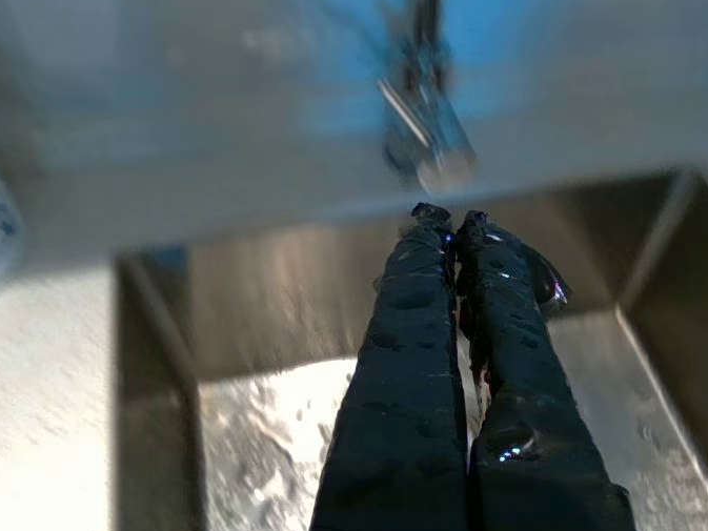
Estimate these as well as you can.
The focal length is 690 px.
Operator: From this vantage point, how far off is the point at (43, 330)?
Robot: about 46.9 centimetres
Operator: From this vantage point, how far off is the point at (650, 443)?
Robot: about 63.4 centimetres
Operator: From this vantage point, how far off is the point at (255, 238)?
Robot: about 53.0 centimetres
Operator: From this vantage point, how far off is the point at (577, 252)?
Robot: about 63.8 centimetres
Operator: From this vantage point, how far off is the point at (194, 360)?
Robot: about 63.4 centimetres
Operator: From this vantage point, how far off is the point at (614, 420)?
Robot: about 65.0 centimetres
